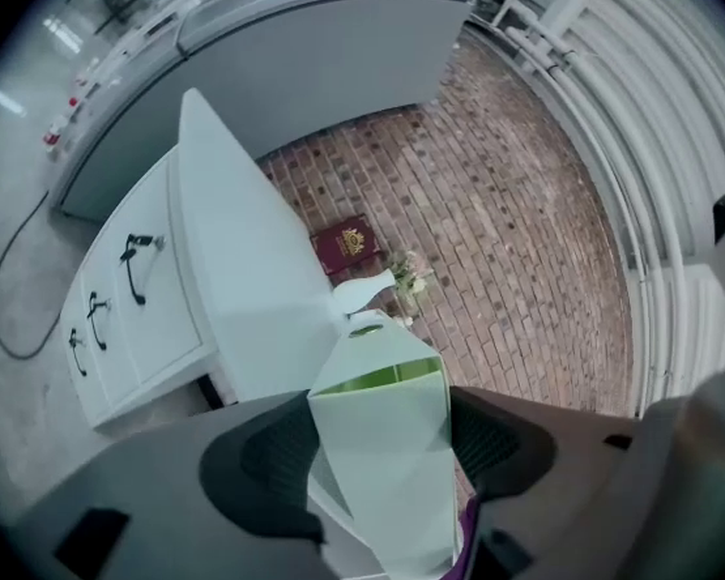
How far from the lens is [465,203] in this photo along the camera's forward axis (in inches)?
29.32

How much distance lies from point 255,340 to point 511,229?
1014mm

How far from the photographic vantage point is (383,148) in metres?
0.76

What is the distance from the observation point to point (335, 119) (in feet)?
2.19

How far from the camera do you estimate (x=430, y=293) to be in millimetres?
741

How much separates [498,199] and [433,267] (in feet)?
1.56

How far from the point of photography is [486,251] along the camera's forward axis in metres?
0.74

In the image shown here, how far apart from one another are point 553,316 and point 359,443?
114.9 cm

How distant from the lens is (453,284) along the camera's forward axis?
739 millimetres

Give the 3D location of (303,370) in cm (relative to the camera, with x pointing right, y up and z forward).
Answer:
(-7.4, -9.9, 23.1)

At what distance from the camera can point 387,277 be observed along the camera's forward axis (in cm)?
63.0

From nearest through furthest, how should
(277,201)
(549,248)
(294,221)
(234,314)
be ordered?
(234,314) < (277,201) < (294,221) < (549,248)

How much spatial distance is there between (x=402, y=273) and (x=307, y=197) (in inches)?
19.76

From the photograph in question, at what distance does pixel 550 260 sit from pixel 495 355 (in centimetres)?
56.3

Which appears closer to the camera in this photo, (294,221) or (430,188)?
(294,221)

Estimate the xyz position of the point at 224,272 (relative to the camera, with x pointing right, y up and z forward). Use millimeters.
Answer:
(-130, 17, 166)

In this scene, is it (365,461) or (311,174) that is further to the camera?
(311,174)

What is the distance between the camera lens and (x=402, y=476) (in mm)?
70

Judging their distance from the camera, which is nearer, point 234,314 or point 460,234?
point 234,314

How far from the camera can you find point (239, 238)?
0.22m

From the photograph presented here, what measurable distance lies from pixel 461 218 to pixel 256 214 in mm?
761

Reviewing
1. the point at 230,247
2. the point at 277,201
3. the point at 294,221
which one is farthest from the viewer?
the point at 294,221

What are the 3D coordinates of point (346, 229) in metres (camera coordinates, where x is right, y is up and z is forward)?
(-0.059, 0.221, 0.702)
